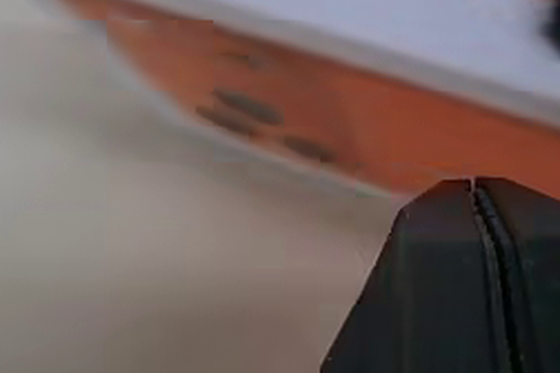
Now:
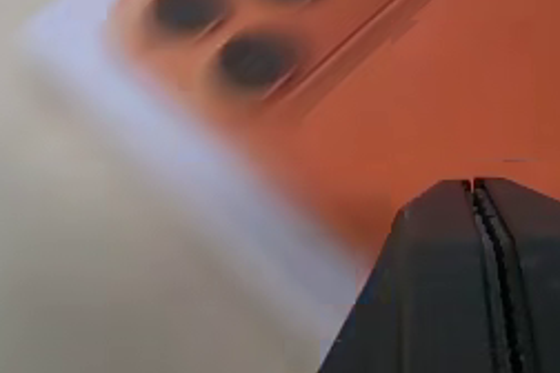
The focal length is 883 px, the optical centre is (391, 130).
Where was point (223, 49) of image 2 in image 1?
moved
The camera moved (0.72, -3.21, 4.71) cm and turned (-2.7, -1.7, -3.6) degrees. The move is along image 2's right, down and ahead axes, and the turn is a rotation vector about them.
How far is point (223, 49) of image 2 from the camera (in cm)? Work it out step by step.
In image 1: it moved, so can't triangulate
Estimated depth ≈ 18.3 cm
